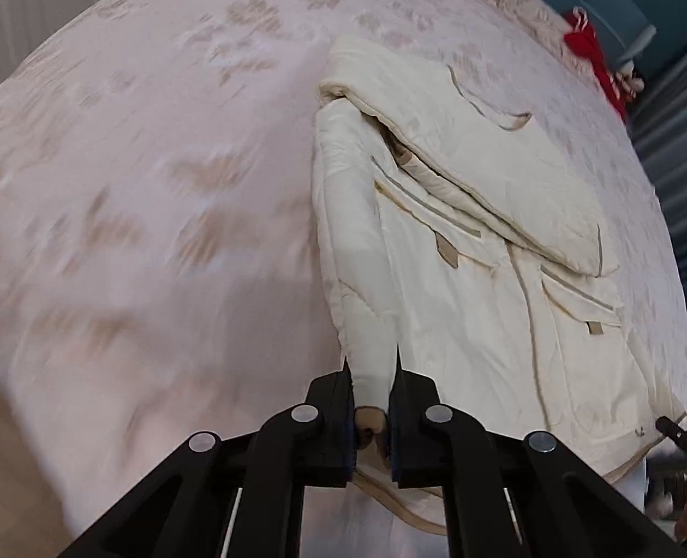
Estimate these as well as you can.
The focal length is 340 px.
I'd like the distance from the camera to the surface at <119, 346>.
=> 7.4 inches
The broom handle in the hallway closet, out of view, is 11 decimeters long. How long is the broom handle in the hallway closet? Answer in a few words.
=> 11 decimeters.
Find the real distance, not the image one, between the surface at <322, 49> and the bed @ <126, 169>.
=> 12.3 inches
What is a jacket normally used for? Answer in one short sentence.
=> A jacket is worn over the upper body to keep warm.
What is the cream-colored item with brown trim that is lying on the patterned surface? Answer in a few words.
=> A jacket.
Tell me if the red cloth @ <598, 60> is nearer to the camera than 80 inches. Yes or no?
=> yes
Depth reading at the bed @ <126, 169>?
=> 9.0 inches
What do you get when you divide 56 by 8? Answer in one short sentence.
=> Dividing 56 by 8 gives 7.
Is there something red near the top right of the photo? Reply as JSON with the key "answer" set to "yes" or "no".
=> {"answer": "yes"}
